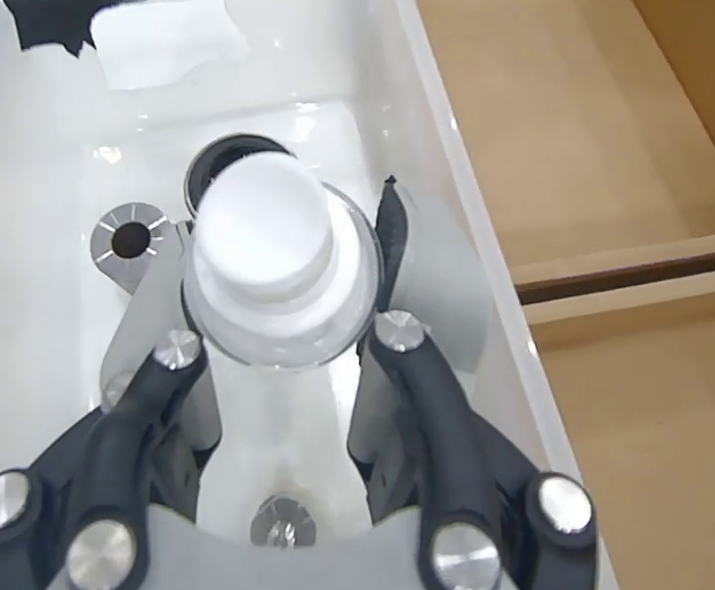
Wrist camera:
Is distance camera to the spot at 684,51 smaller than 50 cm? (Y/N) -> Y
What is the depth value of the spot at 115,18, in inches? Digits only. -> 7.9
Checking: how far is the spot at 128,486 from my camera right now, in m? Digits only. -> 0.067
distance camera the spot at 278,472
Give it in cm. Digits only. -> 24.1
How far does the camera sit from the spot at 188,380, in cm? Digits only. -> 8.5
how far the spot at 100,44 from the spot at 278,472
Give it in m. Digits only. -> 0.225
